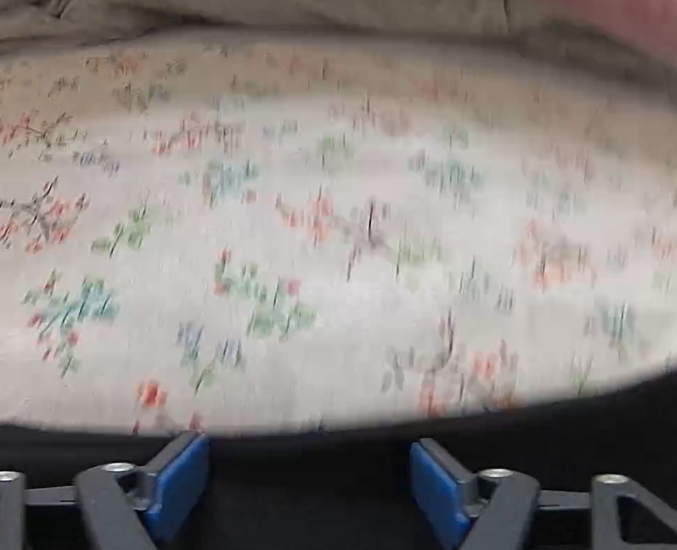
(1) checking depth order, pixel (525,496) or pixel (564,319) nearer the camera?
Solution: Pixel (525,496)
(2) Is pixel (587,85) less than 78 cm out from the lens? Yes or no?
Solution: Yes
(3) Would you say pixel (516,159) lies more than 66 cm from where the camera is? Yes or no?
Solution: No
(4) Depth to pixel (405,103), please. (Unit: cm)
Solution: 36.3 cm
